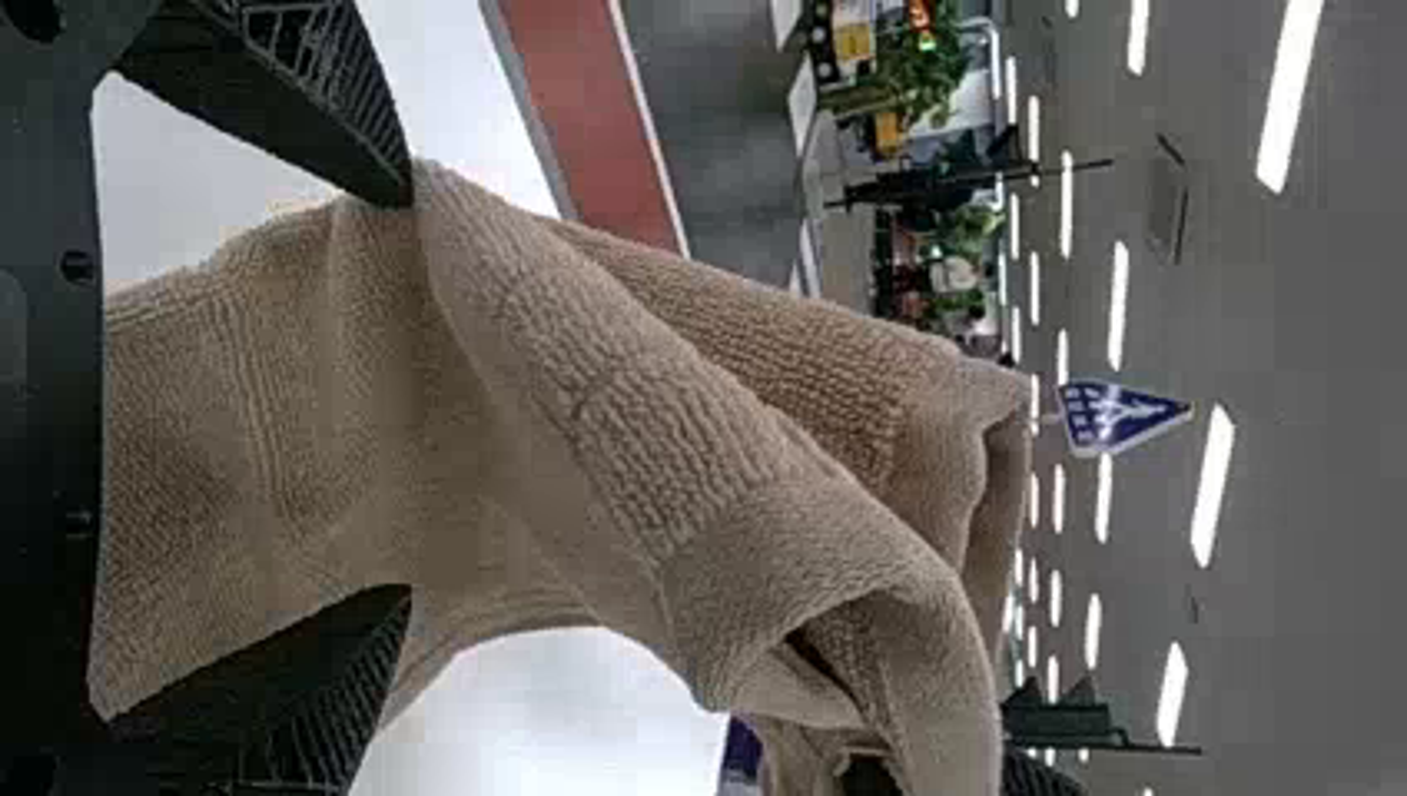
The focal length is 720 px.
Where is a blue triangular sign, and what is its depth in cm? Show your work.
Location: (1116, 416)
Opposite edges: (1066, 421), (1188, 404)
Size in the image = √((1188 − 1066)² + (421 − 404)²) = 123 px
Physical size ≈ 47.9 cm
Depth = focal length × physical size / size in the image = 720 × 47.9 / 123 = 280.4 cm
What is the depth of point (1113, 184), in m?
6.044
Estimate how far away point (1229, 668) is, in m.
4.621
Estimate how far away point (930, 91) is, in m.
7.830
